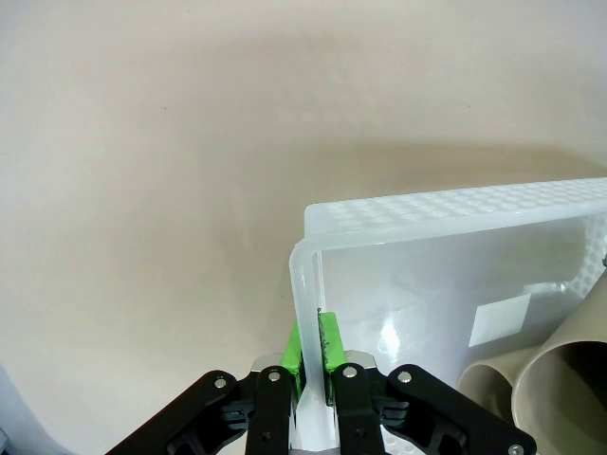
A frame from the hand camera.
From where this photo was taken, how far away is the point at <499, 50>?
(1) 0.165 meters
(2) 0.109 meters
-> (1) 0.165 meters
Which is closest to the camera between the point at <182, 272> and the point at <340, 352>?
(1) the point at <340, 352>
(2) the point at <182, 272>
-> (1) the point at <340, 352>
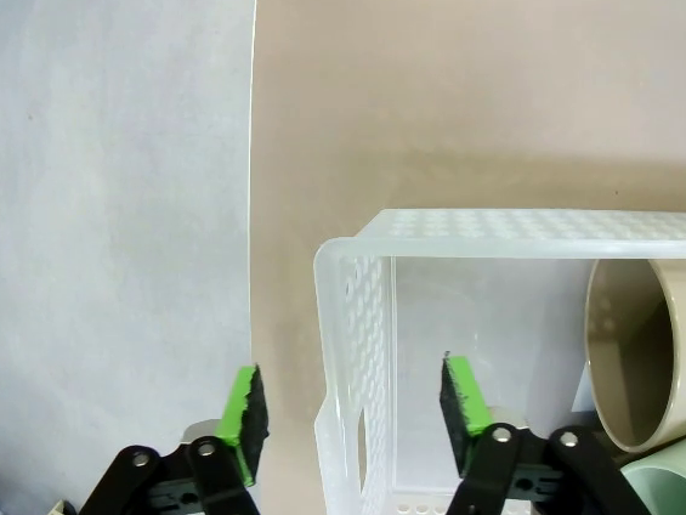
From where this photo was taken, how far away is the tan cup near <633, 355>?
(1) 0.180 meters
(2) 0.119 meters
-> (1) 0.180 meters
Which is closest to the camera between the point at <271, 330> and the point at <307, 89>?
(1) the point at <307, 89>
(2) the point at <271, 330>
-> (1) the point at <307, 89>
